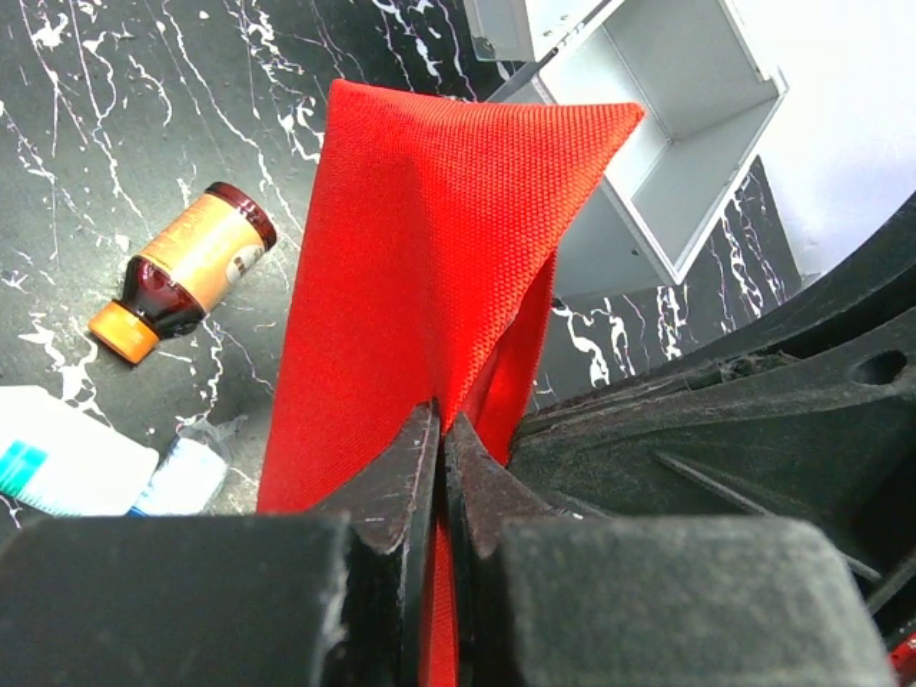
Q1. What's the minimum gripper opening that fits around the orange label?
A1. About 4.7 centimetres.

